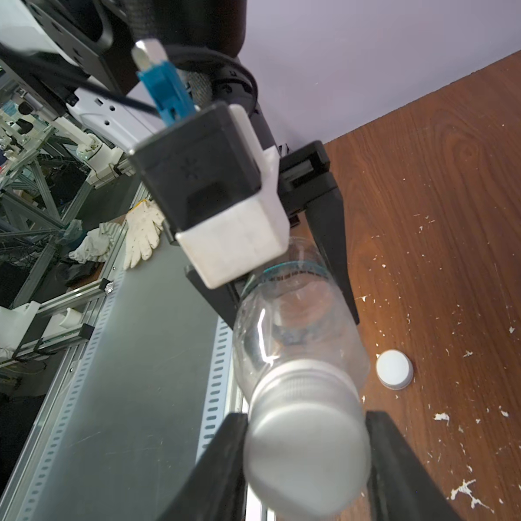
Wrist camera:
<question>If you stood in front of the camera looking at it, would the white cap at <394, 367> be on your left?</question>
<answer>yes</answer>
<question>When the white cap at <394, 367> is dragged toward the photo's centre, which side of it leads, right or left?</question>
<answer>left</answer>
